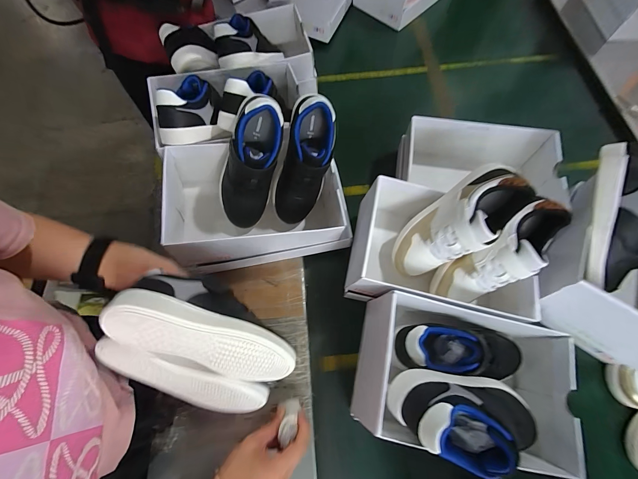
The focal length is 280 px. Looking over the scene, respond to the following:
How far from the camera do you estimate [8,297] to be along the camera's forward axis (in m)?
0.235

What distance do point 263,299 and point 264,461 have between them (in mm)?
248

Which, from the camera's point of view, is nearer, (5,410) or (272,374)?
(5,410)

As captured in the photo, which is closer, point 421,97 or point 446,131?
point 446,131

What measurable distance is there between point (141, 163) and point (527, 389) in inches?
77.24

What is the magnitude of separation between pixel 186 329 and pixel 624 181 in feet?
2.103

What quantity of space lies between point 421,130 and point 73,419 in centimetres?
70.1

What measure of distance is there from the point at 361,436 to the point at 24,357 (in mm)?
472

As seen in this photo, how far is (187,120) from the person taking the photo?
1.562 ft

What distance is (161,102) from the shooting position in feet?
1.506

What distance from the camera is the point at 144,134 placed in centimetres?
173.6

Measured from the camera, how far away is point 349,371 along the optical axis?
513 mm

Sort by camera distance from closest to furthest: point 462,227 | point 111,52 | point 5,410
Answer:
point 5,410
point 462,227
point 111,52

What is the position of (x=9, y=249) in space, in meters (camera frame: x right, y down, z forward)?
(-0.301, 0.009, 0.273)

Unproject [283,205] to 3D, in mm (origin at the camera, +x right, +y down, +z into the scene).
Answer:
(-67, -63, 527)

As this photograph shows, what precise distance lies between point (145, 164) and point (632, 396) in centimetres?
207.1

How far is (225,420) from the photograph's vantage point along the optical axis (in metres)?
0.474

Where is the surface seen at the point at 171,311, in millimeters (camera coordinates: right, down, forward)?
(-155, 75, 294)

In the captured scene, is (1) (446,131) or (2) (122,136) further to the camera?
(2) (122,136)

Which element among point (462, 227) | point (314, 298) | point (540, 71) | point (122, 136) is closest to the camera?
point (462, 227)

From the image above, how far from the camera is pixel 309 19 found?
777mm

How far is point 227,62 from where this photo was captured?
58.8cm

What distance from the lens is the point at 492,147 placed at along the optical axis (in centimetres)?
61.9
